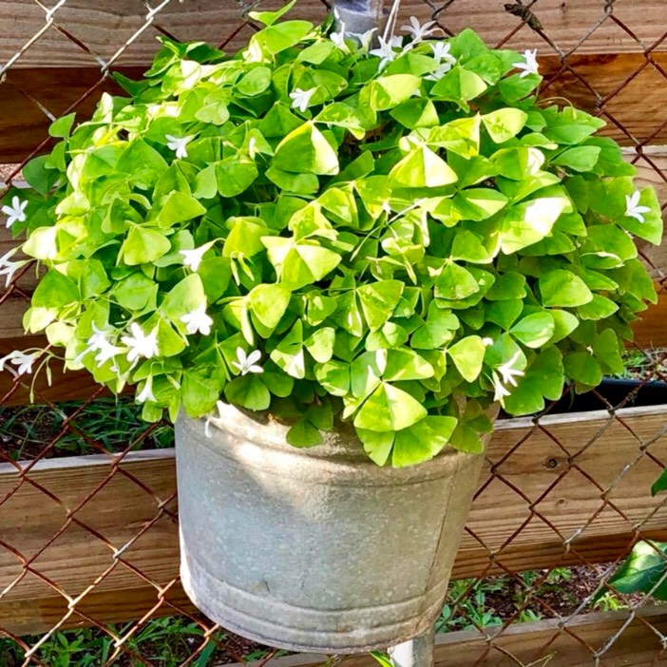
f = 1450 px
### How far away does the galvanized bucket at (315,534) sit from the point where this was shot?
Around 1.22 m

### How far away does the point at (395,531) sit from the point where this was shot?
Around 1.23 m

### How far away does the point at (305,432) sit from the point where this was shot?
Around 1.15 m

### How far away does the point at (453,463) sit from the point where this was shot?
Around 1.22 m

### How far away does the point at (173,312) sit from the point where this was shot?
Around 1.10 m

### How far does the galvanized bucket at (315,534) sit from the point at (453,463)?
Around 0.13 m

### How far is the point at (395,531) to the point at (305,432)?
Around 0.14 m

